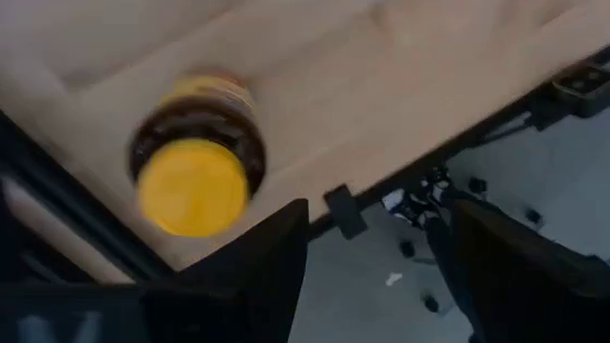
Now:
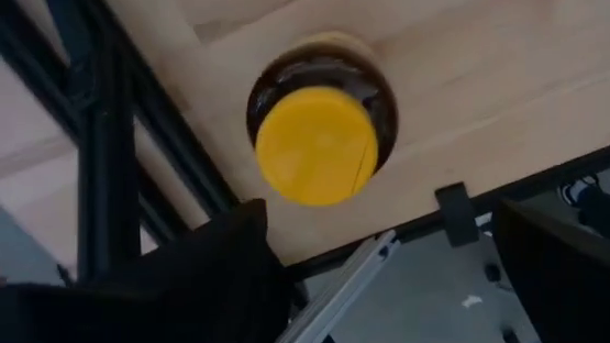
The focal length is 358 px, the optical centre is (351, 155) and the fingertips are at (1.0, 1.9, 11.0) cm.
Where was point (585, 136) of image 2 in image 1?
[434, 131]
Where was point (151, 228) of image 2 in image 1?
[39, 281]
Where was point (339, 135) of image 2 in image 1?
[212, 176]
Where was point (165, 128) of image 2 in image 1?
[43, 180]
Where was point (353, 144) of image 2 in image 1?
[224, 181]
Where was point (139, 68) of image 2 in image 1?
[3, 127]
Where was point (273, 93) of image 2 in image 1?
[151, 142]
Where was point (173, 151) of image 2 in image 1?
[54, 200]
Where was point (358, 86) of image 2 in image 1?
[227, 130]
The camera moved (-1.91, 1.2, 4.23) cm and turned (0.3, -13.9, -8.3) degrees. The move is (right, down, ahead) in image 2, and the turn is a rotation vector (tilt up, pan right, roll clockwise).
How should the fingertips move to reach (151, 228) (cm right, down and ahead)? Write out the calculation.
Same point in image 1: (39, 281)
Lens distortion: small
Corrected for the turn = (39, 281) rotated by (-0.3, 13.9, 8.3) degrees = (155, 230)
Parallax in x = 155 - 151 = 4 px, too small to triangulate
Depth ≈ 28.8 cm
Right of the camera ≈ -16.3 cm
Down from the camera ≈ 5.9 cm
Offset = (right, down, depth) - fingertips = (-16.3, 5.9, 28.8) - (1.0, 1.9, 11.0) = (-17.3, 4.0, 17.8) cm
Between the fingers? no
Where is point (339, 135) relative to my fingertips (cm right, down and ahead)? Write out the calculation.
Same point in image 1: (212, 176)
Lens distortion: small
Corrected for the turn = (212, 176) rotated by (-0.3, 13.9, 8.3) degrees = (303, 164)
Parallax in x = 303 - 339 = -36 px
Pixels from centre = 303 - 351 = -48 px
Depth = (focal length · move right - pixels from centre · move ahead) / parallax = (358 · (-1.91) - (-48) · 4.23) / (-36) = (-683.78 - (-203.04)) / (-36) = -480.74 / (-36) = 13.4 cm
Right of the camera = (x - centre x) · depth / focal length = (339 - 351) · 13.4 / 358 = -0.4 cm
Down from the camera = (y - centre y) · depth / focal length = (135 - 155) · 13.4 / 358 = -0.7 cm
Offset = (right, down, depth) - fingertips = (-0.4, -0.7, 13.4) - (1.0, 1.9, 11.0) = (-1.4, -2.6, 2.4) cm
Between the fingers? no
